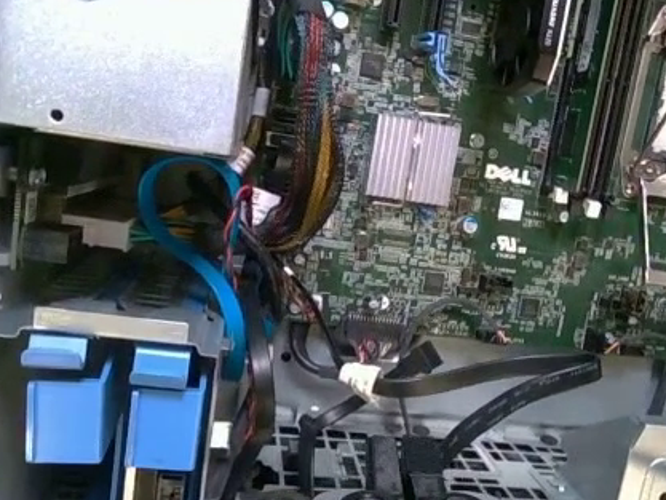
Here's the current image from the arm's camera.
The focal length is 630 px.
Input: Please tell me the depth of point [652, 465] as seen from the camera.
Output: 281 mm
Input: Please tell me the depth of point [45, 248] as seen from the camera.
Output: 194 mm
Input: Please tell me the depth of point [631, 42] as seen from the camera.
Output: 321 mm
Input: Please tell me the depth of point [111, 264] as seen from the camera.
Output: 245 mm
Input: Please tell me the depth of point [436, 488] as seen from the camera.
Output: 129 mm
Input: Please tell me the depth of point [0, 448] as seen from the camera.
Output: 215 mm
